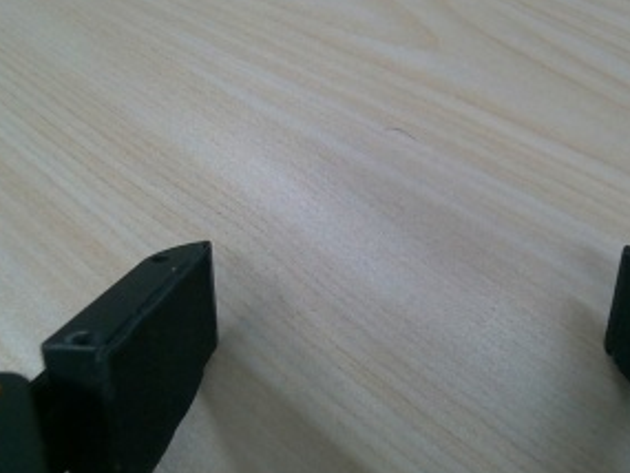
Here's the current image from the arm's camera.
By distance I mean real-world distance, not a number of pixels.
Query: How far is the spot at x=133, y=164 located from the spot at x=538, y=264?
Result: A string stretched from the spot at x=133, y=164 to the spot at x=538, y=264 would measure 10.4 centimeters.
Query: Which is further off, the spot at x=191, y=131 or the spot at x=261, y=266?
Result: Of the two, the spot at x=191, y=131 and the spot at x=261, y=266, the farther is the spot at x=191, y=131.
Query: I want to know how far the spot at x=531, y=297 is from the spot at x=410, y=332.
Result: The Euclidean distance from the spot at x=531, y=297 to the spot at x=410, y=332 measures 2.9 centimeters.
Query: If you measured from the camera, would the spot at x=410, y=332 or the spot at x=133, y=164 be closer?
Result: Looking at the spot at x=410, y=332 and the spot at x=133, y=164, the camera sits closer to the spot at x=410, y=332.
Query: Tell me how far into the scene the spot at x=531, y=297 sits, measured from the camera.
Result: The camera depth at the spot at x=531, y=297 is 10.3 centimeters.
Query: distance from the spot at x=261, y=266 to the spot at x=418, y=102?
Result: A string stretched from the spot at x=261, y=266 to the spot at x=418, y=102 would measure 6.3 centimeters.
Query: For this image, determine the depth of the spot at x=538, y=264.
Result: From the lens, the spot at x=538, y=264 is about 10.6 centimeters away.
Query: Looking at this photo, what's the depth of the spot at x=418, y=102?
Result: The camera depth at the spot at x=418, y=102 is 13.2 centimeters.
